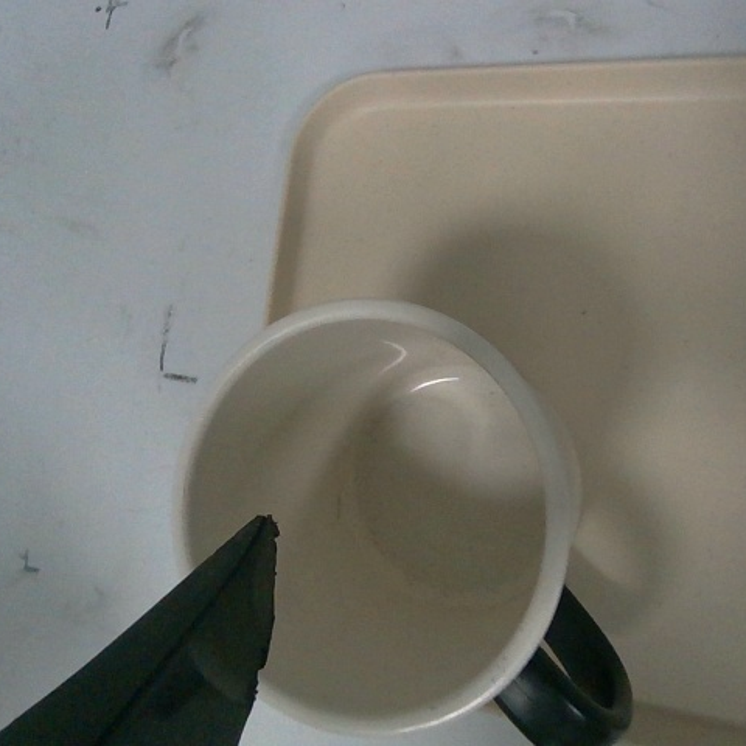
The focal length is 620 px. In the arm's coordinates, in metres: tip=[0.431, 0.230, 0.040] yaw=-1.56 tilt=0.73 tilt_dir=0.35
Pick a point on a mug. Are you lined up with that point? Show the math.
Mug: at (412, 470)
Going straight down, the gripper lands at: (531, 510)
Gap right in the picture ≈ -0.056 m
Gap up in the picture ≈ 0.010 m
Picture right, in the arm's axes = (cos(yaw), sin(yaw)) = (cos(-1.56), sin(-1.56)) = (0.011, -1.000)
Picture up, in the arm's axes = (-sin(yaw), cos(yaw)) = (1.000, 0.011)
Move = gap right × picture right + gap up × picture up = -0.056 × (0.011, -1.000) + 0.010 × (1.000, 0.011) = (0.009, 0.056) m
Goal = tip + move = (0.431, 0.230) + (0.009, 0.056) = (0.440, 0.286) m
Length of the move = √(0.009² + 0.056²) = 0.057 m
Lined up (within 0.02 m)? 0.057 ≥ 0.02, so no
